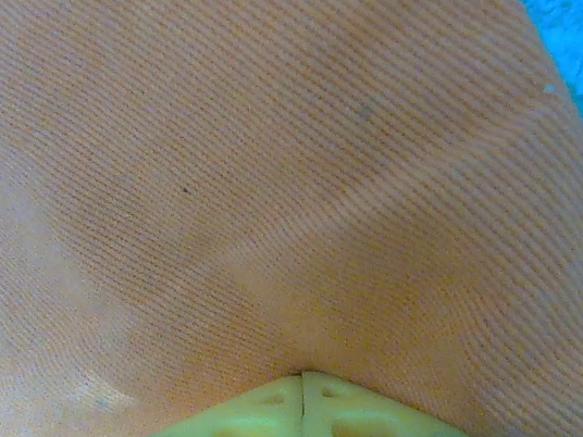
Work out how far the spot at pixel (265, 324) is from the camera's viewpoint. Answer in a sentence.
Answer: That's 3.5 in.
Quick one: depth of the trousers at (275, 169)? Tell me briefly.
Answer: About 3.1 in from the camera.
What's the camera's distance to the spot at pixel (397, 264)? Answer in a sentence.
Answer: The spot at pixel (397, 264) sits about 3.0 in away.
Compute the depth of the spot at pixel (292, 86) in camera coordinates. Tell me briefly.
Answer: Maybe 2.9 in.
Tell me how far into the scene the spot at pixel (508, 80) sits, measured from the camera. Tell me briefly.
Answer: Close to 2.6 in.
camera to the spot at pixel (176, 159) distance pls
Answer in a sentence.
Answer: The depth is 3.3 in.
